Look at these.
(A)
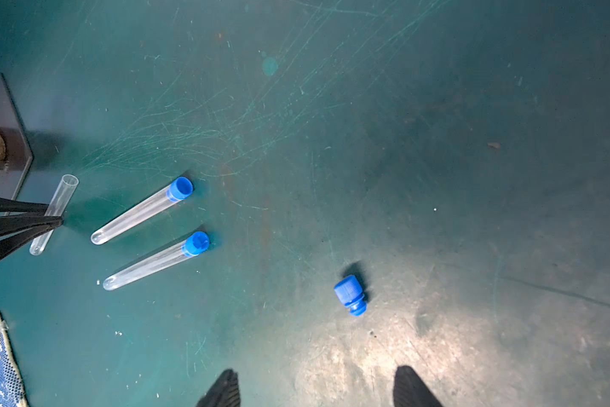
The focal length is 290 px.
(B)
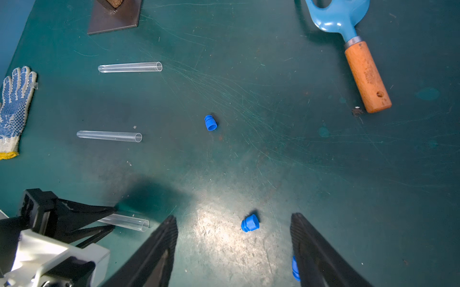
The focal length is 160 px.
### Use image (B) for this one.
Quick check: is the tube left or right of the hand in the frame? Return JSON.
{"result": "left"}

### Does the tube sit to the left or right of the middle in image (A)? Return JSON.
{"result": "left"}

